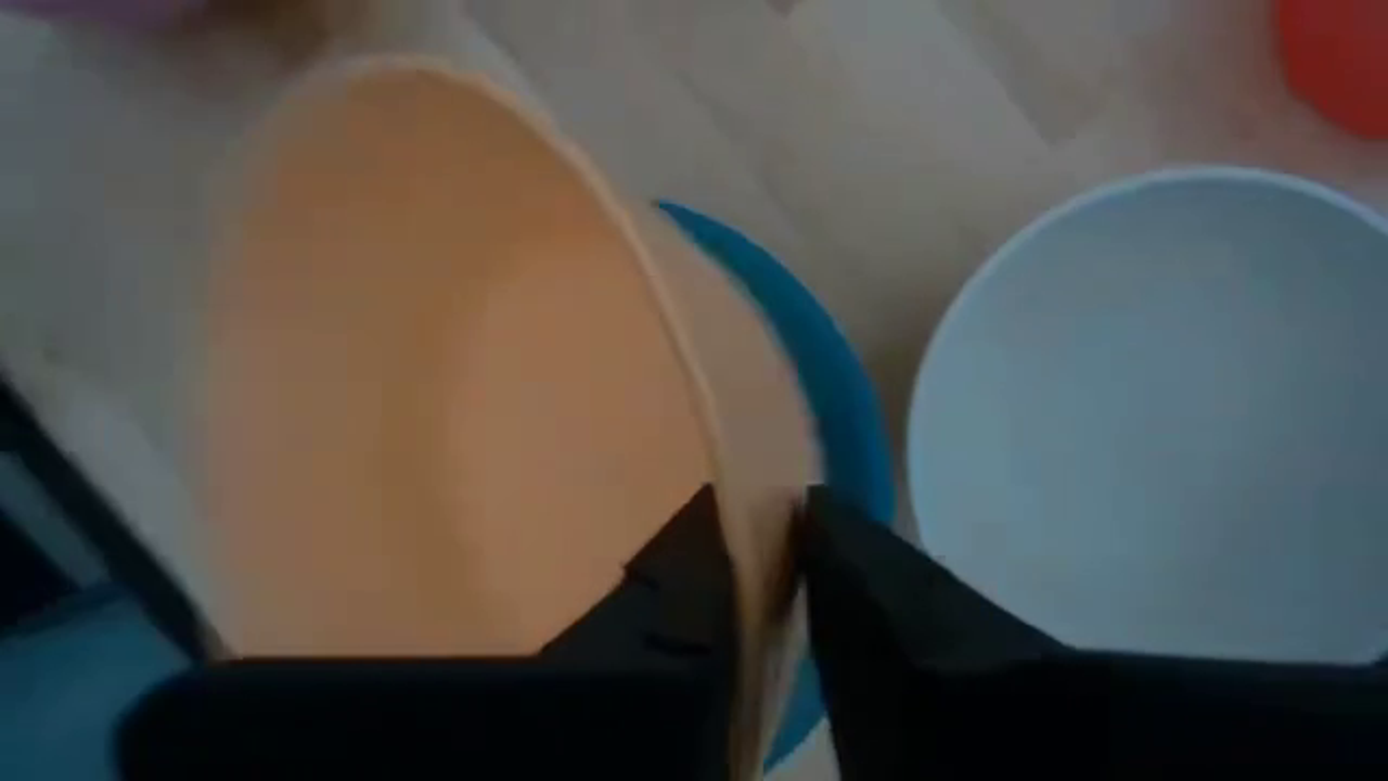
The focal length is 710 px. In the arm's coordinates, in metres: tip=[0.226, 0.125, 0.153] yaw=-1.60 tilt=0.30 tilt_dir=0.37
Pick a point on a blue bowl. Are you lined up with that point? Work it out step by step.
Blue bowl: pixel (836, 382)
Going straight down, the gripper lands at: (768, 514)
Error right in the image ≈ 0.016 m
Error up in the image ≈ 0.015 m
Image right, in the arm's axes = (cos(yaw), sin(yaw)) = (cos(-1.60), sin(-1.60)) = (-0.029, -1.000)
Image up, in the arm's axes = (-sin(yaw), cos(yaw)) = (1.000, -0.029)
Move = error right · image right + error up · image up = 0.016 · (-0.029, -1.000) + 0.015 · (1.000, -0.029) = (0.015, -0.016) m
Goal = tip + move = (0.226, 0.125) + (0.015, -0.016) = (0.241, 0.109) m
Distance to move = √(0.015² + (-0.016)²) = 0.022 m
Lined up (within 0.02 m)? 0.022 ≥ 0.02, so no
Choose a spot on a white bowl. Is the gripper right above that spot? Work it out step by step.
White bowl: pixel (1150, 445)
Going straight down, the gripper lands at: (768, 514)
Error right in the image ≈ 0.137 m
Error up in the image ≈ -0.012 m, after correcting for the viewing angle (in raw pixels, the point is above the landing spot)
Image right, in the arm's axes = (cos(yaw), sin(yaw)) = (cos(-1.60), sin(-1.60)) = (-0.029, -1.000)
Image up, in the arm's axes = (-sin(yaw), cos(yaw)) = (1.000, -0.029)
Move = error right · image right + error up · image up = 0.137 · (-0.029, -1.000) + (-0.012) · (1.000, -0.029) = (-0.016, -0.137) m
Goal = tip + move = (0.226, 0.125) + (-0.016, -0.137) = (0.210, -0.012) m
Distance to move = √((-0.016)² + (-0.137)²) = 0.138 m
Lined up (within 0.02 m)? 0.138 ≥ 0.02, so no
